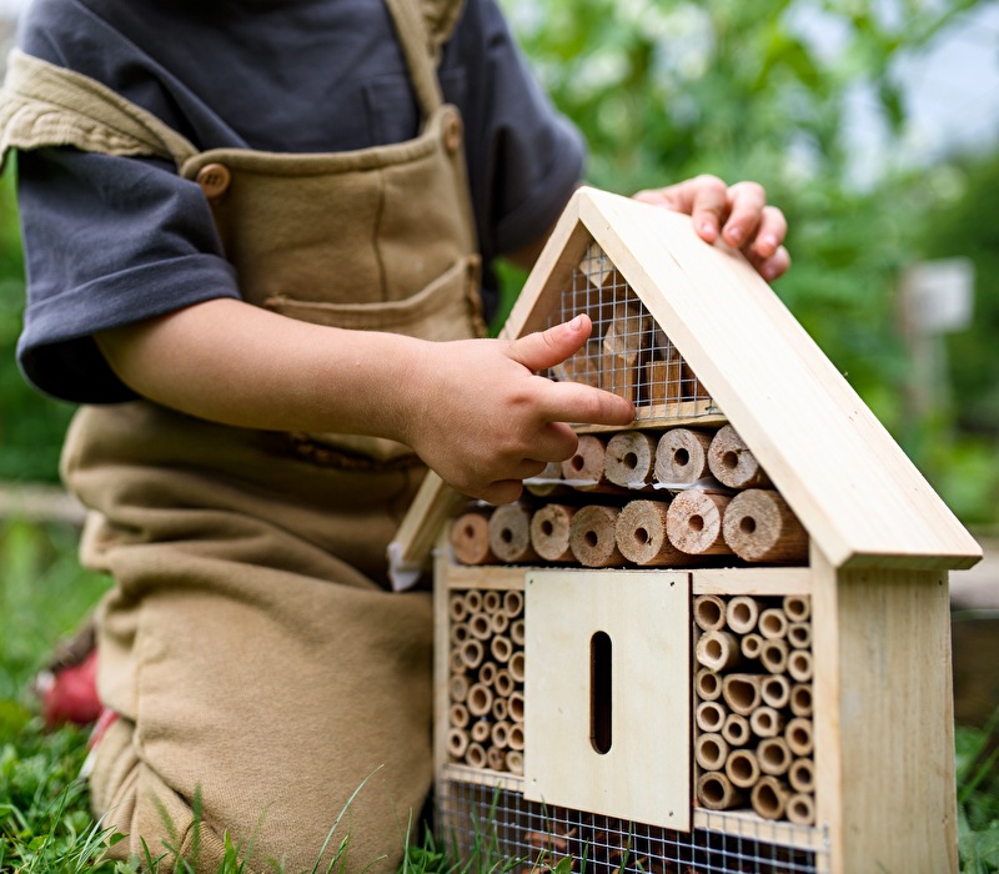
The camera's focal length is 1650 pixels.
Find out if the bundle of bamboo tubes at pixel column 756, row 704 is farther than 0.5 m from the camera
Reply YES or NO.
YES
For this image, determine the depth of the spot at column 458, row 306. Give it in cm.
113.6 cm
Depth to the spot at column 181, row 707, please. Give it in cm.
97.0 cm
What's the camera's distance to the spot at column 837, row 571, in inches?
30.9 in
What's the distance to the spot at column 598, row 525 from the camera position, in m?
0.905 m
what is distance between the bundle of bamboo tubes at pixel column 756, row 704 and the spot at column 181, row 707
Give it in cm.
34.9 cm
